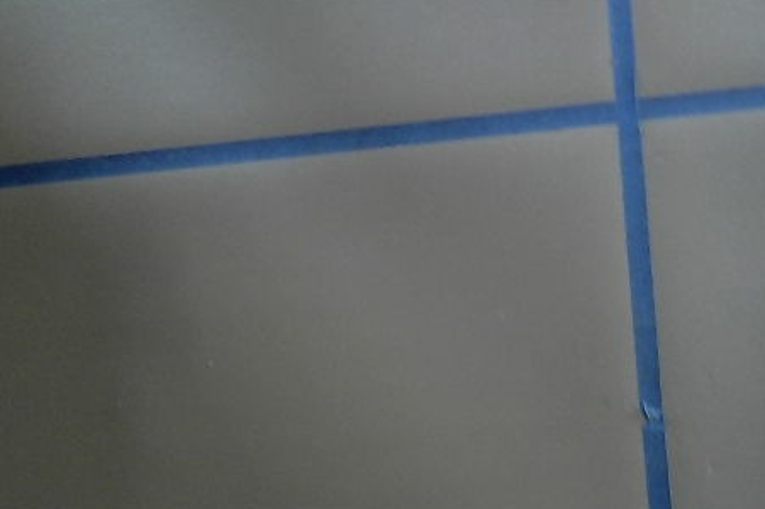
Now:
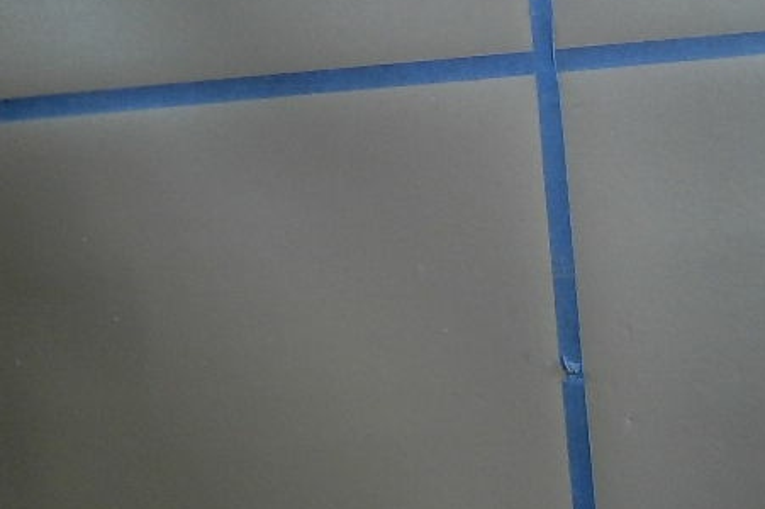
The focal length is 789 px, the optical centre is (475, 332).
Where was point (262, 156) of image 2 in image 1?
[349, 207]
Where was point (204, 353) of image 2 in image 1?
[294, 397]
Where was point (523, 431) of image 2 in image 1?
[603, 477]
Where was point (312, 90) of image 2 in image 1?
[398, 143]
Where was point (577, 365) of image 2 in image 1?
[657, 411]
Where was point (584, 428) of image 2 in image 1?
[664, 475]
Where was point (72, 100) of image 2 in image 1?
[171, 156]
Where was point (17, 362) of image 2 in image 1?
[120, 403]
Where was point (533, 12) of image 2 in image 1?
[615, 62]
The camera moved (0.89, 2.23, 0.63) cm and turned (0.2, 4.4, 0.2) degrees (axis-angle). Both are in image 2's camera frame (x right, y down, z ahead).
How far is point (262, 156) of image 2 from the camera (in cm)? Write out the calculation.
In image 1: (349, 207)
Lens distortion: small
With the camera's turn undone = (349, 207) rotated by (-0.2, -4.4, -0.2) degrees = (286, 208)
Parallax in y = 208 - 156 = 52 px
Pixels from centre = 208 - 332 = -124 px
Depth = (focal length * move down - pixels from centre * move ahead) / parallax = (789 * 2.23 - (-124) * 0.63) / 52 = (1759.47 - (-78.12)) / 52 = 1837.59 / 52 = 35.3 cm
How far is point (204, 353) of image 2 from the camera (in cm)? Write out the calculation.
In image 1: (294, 397)
Lens distortion: small
With the camera's turn undone = (294, 397) rotated by (-0.2, -4.4, -0.2) degrees = (229, 402)
Parallax in y = 402 - 353 = 49 px
Pixels from centre = 402 - 332 = 70 px
Depth = (focal length * move down - pixels from centre * move ahead) / parallax = (789 * 2.23 - 70 * 0.63) / 49 = (1759.47 - 44.1) / 49 = 1715.37 / 49 = 35.0 cm
